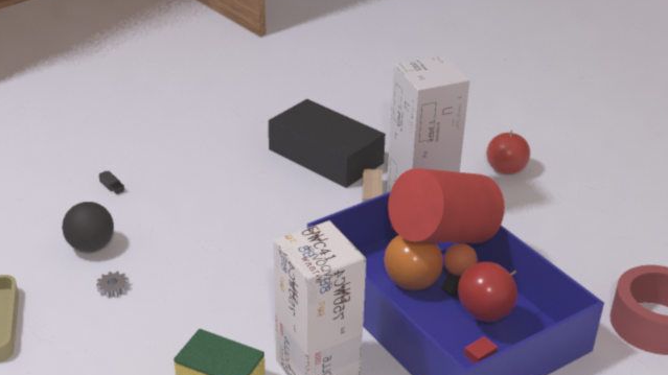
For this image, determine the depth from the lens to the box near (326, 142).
Somewhere near 4.5 feet.
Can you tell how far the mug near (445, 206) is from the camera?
3.6 feet.
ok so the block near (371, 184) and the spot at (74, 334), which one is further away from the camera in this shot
It would be the block near (371, 184).
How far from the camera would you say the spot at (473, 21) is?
About 6.1 feet from the camera.
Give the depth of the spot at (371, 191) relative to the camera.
The depth is 4.4 feet.
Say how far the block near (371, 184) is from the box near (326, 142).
Best guess: 0.3 feet.
